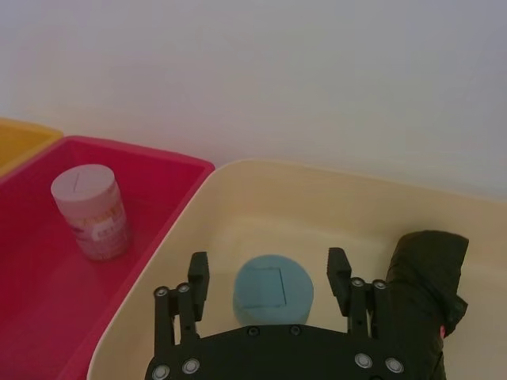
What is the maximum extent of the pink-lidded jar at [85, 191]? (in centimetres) The length of the pink-lidded jar at [85, 191] is about 9.0 cm.
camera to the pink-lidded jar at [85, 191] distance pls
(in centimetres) Along the camera's viewing axis, the pink-lidded jar at [85, 191] is 25.0 cm out.
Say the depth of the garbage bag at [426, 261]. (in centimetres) From the look of it, the garbage bag at [426, 261] is 27.2 cm from the camera.
